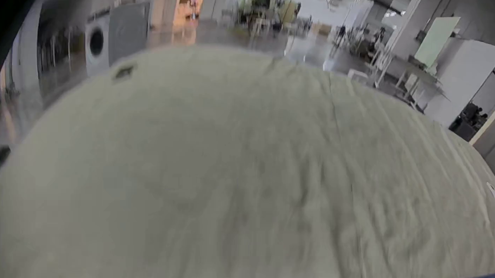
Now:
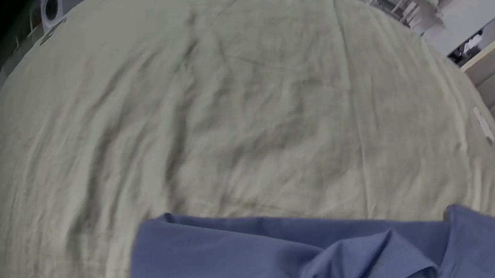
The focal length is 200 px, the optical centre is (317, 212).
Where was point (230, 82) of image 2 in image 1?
[385, 206]
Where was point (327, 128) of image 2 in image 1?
[432, 233]
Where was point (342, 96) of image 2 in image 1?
[430, 210]
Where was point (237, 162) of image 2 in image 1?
[409, 258]
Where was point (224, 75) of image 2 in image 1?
[379, 199]
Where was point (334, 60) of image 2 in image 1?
[416, 179]
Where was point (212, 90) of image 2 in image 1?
[380, 211]
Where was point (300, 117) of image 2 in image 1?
[421, 229]
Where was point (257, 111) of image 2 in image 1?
[405, 227]
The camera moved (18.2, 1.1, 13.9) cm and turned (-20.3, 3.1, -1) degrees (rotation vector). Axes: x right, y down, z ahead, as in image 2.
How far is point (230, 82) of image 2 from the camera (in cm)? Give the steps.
Same point in image 1: (385, 206)
Lens distortion: too large to triangulate
Depth ≈ 16.0 cm
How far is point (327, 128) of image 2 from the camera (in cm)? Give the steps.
Same point in image 1: (432, 233)
Lens distortion: too large to triangulate
Depth ≈ 19.1 cm
